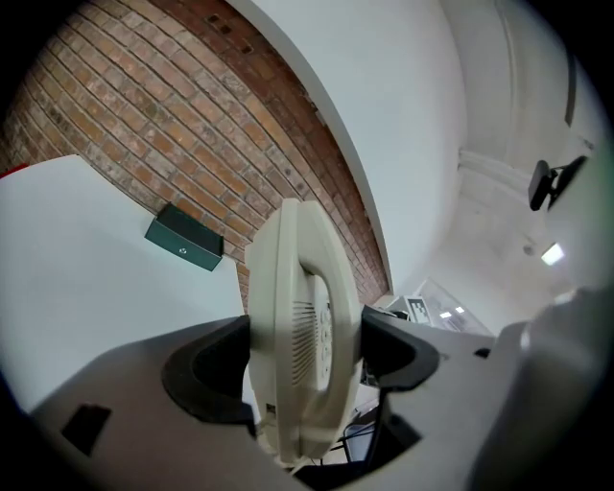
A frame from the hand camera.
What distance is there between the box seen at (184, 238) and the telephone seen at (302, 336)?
Approximately 0.428 meters
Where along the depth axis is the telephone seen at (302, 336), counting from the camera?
Approximately 0.095 meters
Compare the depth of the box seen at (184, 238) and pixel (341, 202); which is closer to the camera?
The box seen at (184, 238)
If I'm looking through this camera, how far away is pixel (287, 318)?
Approximately 0.087 meters
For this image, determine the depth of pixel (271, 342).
Approximately 0.084 meters
